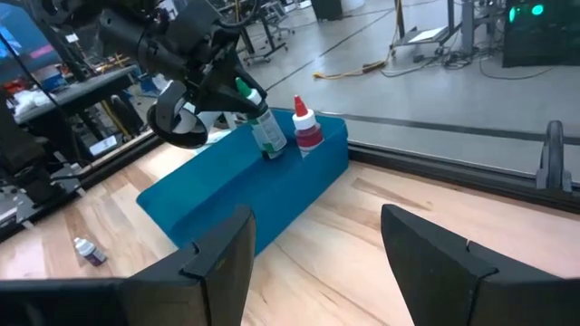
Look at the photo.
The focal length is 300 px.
In the plane perpendicular to the gripper's axis, the tool must move to align with the tiny bottle at [93, 254] by 287mm to the left and 205mm down.
Measured at the fingertips, my distance to the blue tray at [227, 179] is 387mm.
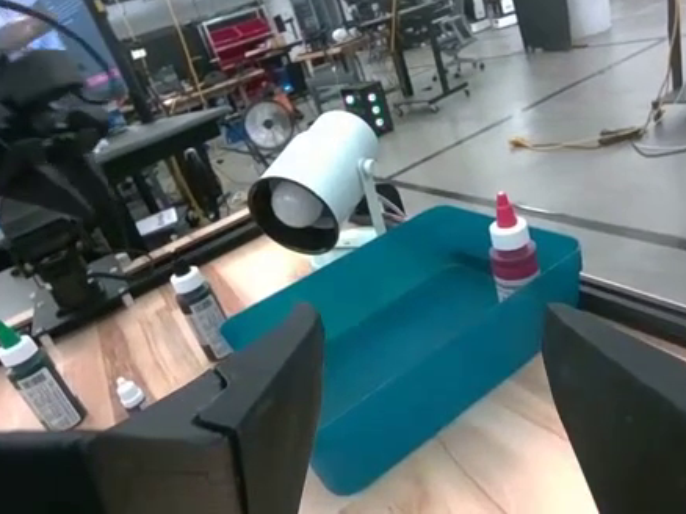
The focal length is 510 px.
Measured at the fingertips, my distance to the blue tray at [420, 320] is 368mm.
